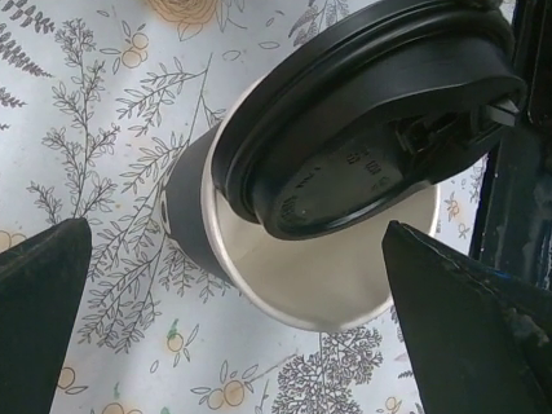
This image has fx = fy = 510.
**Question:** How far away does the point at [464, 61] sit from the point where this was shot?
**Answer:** Close to 114 mm.

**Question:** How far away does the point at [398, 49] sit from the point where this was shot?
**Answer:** Close to 110 mm.

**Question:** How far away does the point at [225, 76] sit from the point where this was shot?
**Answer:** Close to 266 mm.

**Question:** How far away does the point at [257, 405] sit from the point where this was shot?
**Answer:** Close to 269 mm.

